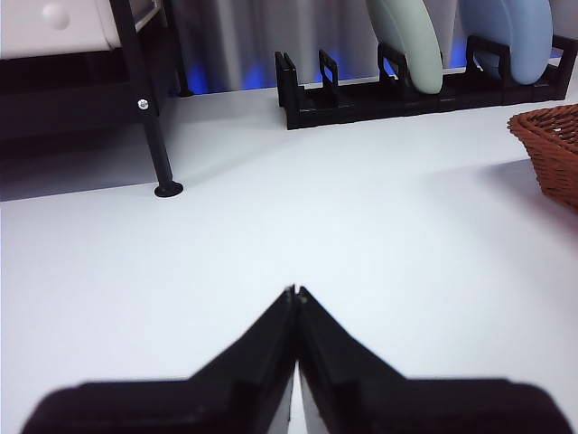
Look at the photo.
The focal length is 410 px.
the point at (x=500, y=85) z distance from camera ... 0.584 metres
the point at (x=178, y=257) depth ... 0.336 metres
closer one (the point at (x=117, y=141), the point at (x=12, y=28)) ... the point at (x=12, y=28)
Euclidean the point at (x=363, y=182)–the point at (x=500, y=85) ... 0.311 metres
the point at (x=178, y=257) ↔ the point at (x=117, y=141) distance ... 0.297 metres
the point at (x=159, y=104) distance from viewpoint ... 0.387 metres
the point at (x=363, y=182) depth (from camera) ... 0.424 metres
direct distance the point at (x=159, y=104)–the point at (x=190, y=211) ... 0.104 metres
